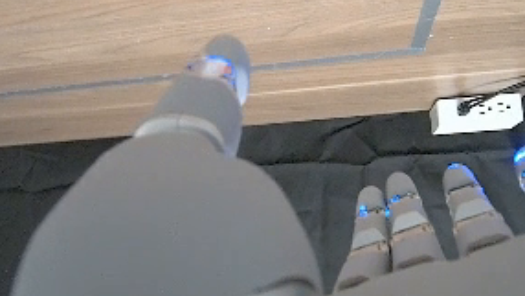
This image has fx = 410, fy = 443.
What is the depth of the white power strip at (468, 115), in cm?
68.0
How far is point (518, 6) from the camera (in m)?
0.426
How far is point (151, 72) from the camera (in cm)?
54.2
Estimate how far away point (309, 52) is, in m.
0.506
